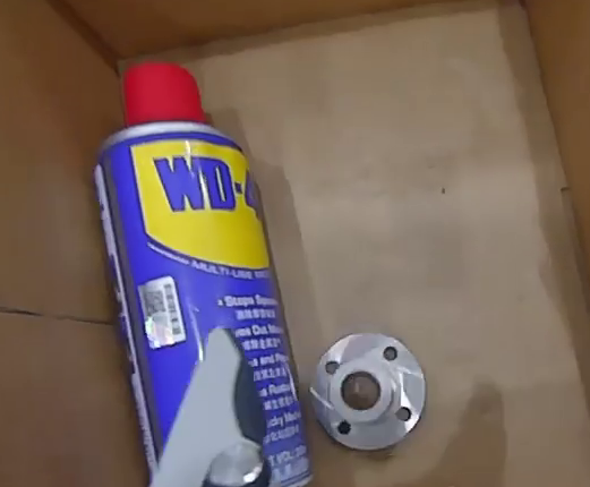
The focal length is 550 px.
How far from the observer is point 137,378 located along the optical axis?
0.230 meters

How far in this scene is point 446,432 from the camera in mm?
244

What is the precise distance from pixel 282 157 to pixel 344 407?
0.426 ft

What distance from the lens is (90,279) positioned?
0.783 ft

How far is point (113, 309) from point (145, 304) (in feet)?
0.090

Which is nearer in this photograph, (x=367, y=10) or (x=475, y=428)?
(x=475, y=428)

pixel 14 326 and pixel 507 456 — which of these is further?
pixel 507 456

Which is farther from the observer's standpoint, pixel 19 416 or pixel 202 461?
pixel 19 416

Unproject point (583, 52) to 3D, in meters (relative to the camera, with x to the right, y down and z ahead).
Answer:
(0.120, -0.084, 0.216)

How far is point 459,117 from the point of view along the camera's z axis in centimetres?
27.6

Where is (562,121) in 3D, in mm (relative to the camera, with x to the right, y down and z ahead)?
(129, -63, 251)

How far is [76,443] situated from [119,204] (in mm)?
92

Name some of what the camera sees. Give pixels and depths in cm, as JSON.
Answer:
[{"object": "small round metal flange", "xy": [367, 393], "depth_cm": 25.1}]

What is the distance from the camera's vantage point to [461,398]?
246mm

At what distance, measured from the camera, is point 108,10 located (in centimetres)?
28.9

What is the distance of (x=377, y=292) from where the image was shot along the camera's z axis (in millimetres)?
267

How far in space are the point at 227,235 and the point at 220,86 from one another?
0.361ft

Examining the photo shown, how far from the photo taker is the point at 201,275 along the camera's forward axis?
22.4 centimetres
